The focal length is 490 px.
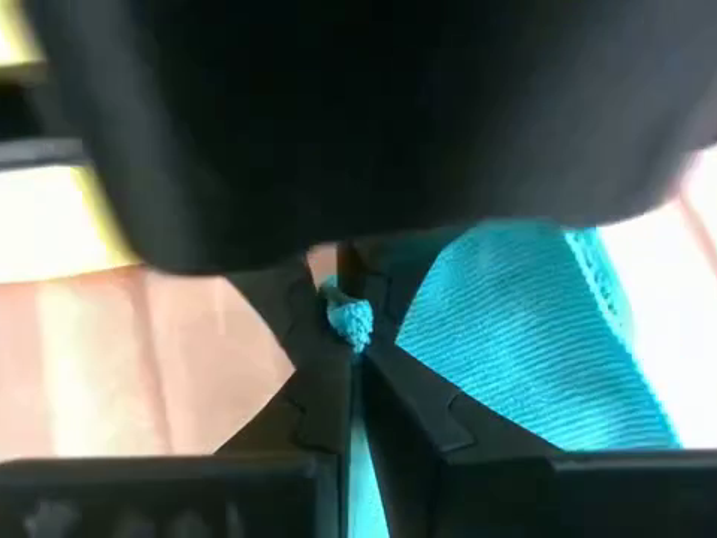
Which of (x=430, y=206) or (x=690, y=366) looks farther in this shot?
(x=690, y=366)

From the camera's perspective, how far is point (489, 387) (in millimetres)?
149

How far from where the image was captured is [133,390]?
0.186m

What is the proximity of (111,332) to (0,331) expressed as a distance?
5.4cm

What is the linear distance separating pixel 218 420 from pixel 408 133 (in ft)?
0.547

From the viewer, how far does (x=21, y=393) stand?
0.191 metres

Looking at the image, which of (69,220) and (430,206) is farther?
(69,220)

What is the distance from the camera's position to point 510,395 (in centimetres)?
15.0

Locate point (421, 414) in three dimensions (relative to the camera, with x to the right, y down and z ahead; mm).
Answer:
(9, 20, 69)

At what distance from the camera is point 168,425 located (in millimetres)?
182

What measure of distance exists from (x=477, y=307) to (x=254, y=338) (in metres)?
0.084

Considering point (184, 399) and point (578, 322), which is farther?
point (184, 399)

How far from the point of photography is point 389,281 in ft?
0.383

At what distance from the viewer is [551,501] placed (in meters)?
0.038

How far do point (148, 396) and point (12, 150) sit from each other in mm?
134

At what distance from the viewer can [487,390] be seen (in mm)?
148

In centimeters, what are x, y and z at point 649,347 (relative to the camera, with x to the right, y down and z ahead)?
(9.6, 2.6, 16.9)
